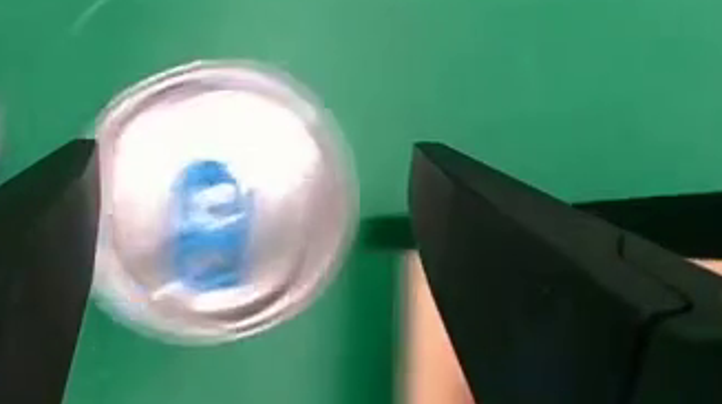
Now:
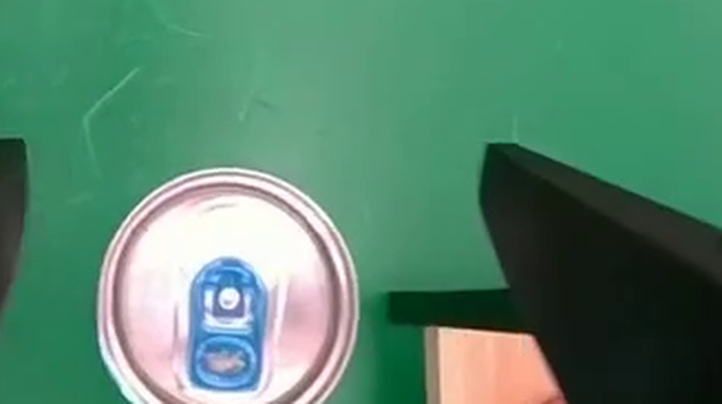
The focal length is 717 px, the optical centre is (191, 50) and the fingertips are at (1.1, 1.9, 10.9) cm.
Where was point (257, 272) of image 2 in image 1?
[244, 171]
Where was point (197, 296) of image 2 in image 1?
[181, 193]
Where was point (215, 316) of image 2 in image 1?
[198, 215]
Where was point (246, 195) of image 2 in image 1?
[239, 88]
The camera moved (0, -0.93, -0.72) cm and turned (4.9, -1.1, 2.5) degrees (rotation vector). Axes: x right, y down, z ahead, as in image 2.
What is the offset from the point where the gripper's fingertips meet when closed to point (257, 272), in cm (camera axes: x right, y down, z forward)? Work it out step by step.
Same point in image 1: (244, 171)
Lens distortion: small
Corrected for the turn = (244, 171) rotated by (-4.9, 1.1, -2.5) degrees = (266, 233)
Disparity in y = 233 - 272 = -39 px
Pixels from centre = 233 - 50 = 183 px
Depth = (focal length · move down - pixels from centre · move ahead) / disparity = (717 · (-0.93) - 183 · (-0.72)) / (-39) = (-666.81 - (-131.76)) / (-39) = -535.05 / (-39) = 13.7 cm
Right of the camera = (x - centre x) · depth / focal length = (257 - 191) · 13.7 / 717 = 1.3 cm
Down from the camera = (y - centre y) · depth / focal length = (272 - 50) · 13.7 / 717 = 4.2 cm
Offset = (right, down, depth) - fingertips = (1.3, 4.2, 13.7) - (1.1, 1.9, 10.9) = (0.2, 2.3, 2.8) cm
Would closing now pinch that exact spot? no
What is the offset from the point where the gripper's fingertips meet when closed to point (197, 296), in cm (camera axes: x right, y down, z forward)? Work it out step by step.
Same point in image 1: (181, 193)
Lens distortion: small
Corrected for the turn = (181, 193) rotated by (-4.9, 1.1, -2.5) degrees = (202, 258)
Disparity in y = 258 - 296 = -38 px
Pixels from centre = 258 - 50 = 208 px
Depth = (focal length · move down - pixels from centre · move ahead) / disparity = (717 · (-0.93) - 208 · (-0.72)) / (-38) = (-666.81 - (-149.76)) / (-38) = -517.05 / (-38) = 13.6 cm
Right of the camera = (x - centre x) · depth / focal length = (197 - 191) · 13.6 / 717 = 0.1 cm
Down from the camera = (y - centre y) · depth / focal length = (296 - 50) · 13.6 / 717 = 4.7 cm
Offset = (right, down, depth) - fingertips = (0.1, 4.7, 13.6) - (1.1, 1.9, 10.9) = (-1.0, 2.8, 2.7) cm
Would closing now pinch that exact spot? no
